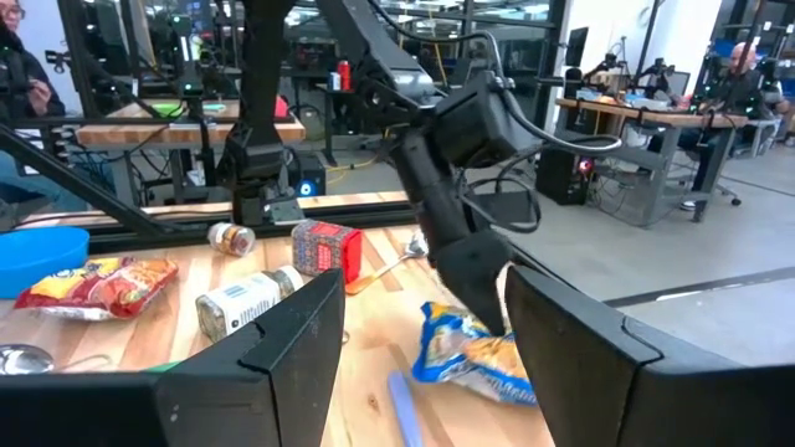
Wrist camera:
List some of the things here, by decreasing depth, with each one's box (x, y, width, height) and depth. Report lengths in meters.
- black computer tower: [535, 149, 60, 56], 3.443 m
- red patterned box: [292, 220, 71, 63], 0.520 m
- blue bowl: [0, 227, 89, 72], 0.505 m
- red snack bag: [15, 257, 163, 63], 0.414 m
- small spice bottle: [196, 266, 107, 77], 0.397 m
- blue marker: [388, 371, 36, 76], 0.339 m

